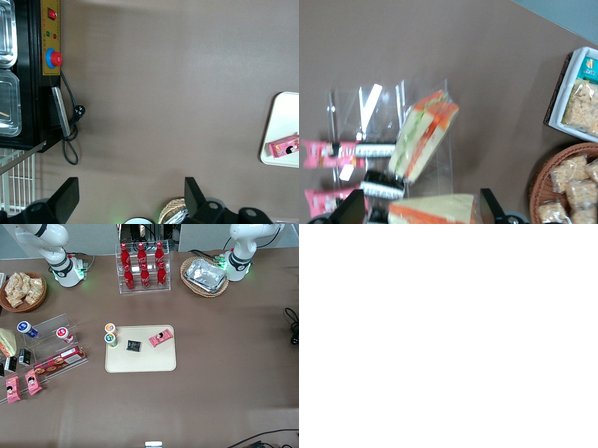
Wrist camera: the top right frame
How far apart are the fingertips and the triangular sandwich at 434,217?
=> 138 mm.
